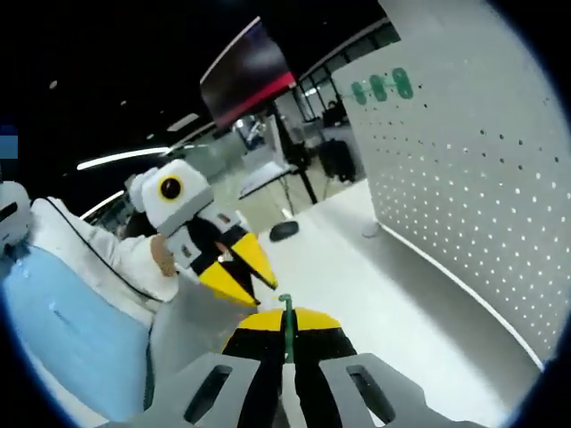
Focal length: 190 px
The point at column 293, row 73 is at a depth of 49cm.
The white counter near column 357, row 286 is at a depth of 33cm.
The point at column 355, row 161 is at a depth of 235cm.
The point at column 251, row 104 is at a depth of 67cm.
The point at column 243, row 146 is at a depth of 472cm.
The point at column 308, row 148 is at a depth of 428cm.
